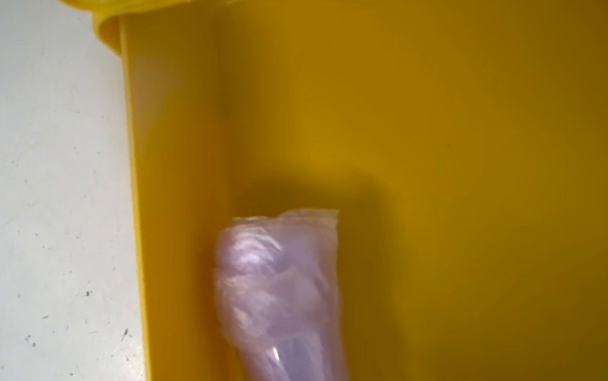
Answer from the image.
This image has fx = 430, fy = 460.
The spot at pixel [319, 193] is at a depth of 157 mm.
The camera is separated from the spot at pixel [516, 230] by 146 mm.
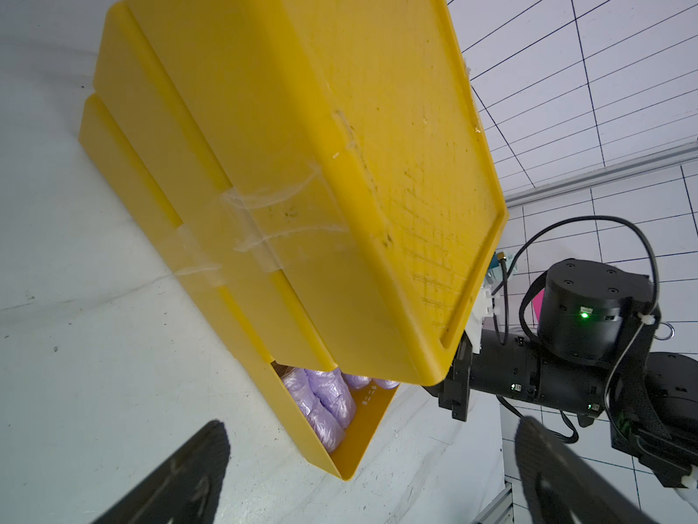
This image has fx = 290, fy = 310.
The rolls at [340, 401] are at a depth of 330 mm.
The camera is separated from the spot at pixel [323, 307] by 149 mm.
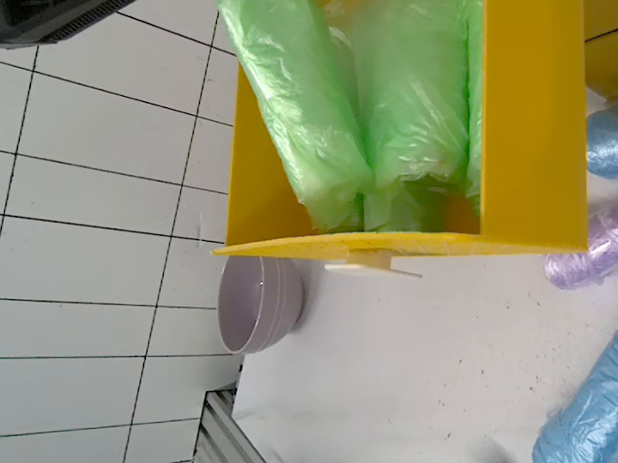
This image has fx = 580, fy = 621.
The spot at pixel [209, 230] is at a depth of 796 mm.
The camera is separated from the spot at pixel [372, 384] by 530 mm.
